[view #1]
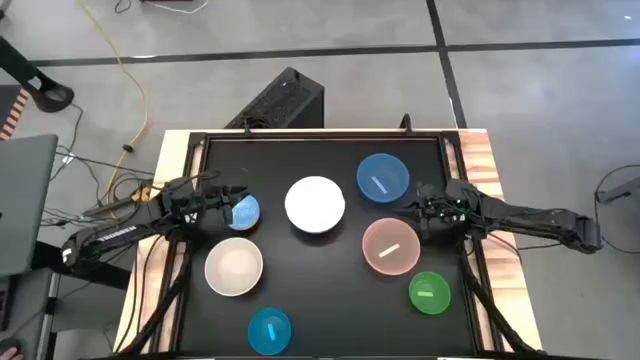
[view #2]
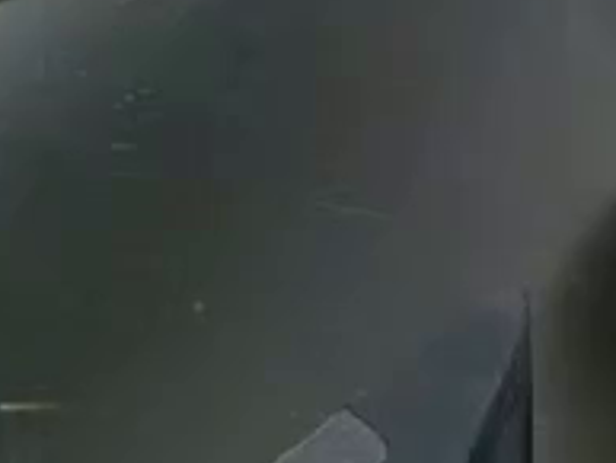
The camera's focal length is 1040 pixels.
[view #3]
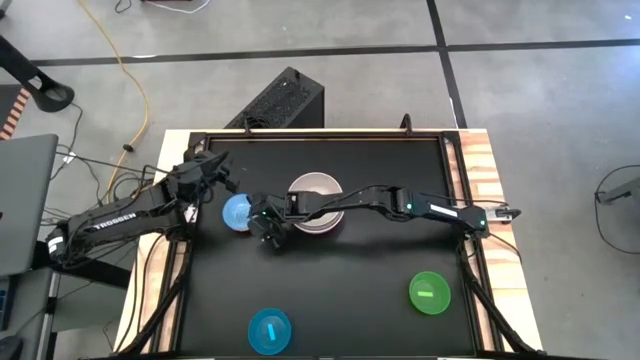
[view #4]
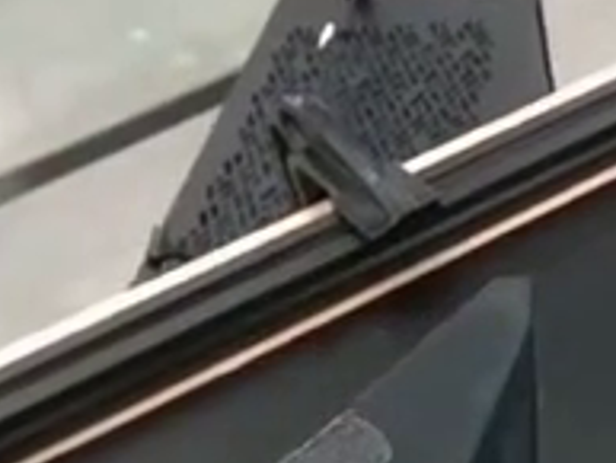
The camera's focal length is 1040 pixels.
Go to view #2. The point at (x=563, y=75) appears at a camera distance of 35.6 centimeters.
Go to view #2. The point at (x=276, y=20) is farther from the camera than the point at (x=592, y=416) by 10.6 centimeters.
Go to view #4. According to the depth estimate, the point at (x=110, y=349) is 35.2 centimeters from the camera.
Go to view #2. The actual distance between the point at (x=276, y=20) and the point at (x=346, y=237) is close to 10.3 centimeters.
